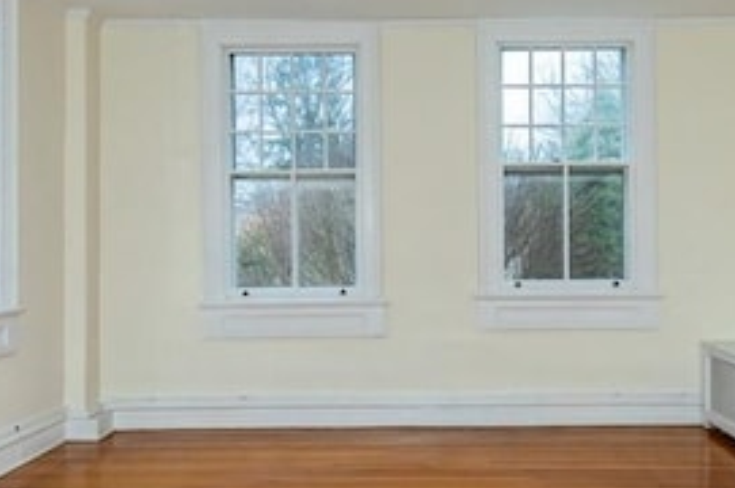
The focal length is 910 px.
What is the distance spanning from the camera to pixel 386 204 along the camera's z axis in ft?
18.7

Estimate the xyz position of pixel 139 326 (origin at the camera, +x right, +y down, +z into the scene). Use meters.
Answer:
(-1.40, 0.51, 5.80)

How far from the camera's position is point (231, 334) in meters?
5.75

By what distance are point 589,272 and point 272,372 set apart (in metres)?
2.10

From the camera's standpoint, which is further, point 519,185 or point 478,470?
point 519,185

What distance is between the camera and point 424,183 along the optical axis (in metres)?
5.69

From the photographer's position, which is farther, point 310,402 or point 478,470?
point 310,402

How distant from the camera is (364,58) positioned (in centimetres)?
567

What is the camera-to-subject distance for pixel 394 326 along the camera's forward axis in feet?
18.8

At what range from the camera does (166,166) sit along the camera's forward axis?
18.9 feet

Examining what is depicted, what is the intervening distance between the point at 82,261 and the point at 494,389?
260cm

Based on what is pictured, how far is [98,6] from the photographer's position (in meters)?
5.42

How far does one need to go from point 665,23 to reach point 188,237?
325 cm

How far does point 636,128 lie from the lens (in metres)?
5.59

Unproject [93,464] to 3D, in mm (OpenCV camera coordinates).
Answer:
(-1430, 1168, 4952)

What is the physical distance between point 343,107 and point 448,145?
710 mm

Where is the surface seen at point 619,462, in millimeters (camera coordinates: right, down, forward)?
(1340, 1155, 4723)

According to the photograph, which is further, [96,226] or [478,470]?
[96,226]

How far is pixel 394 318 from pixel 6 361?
2.21m

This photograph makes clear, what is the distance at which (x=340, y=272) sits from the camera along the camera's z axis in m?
5.80

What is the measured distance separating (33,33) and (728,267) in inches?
168
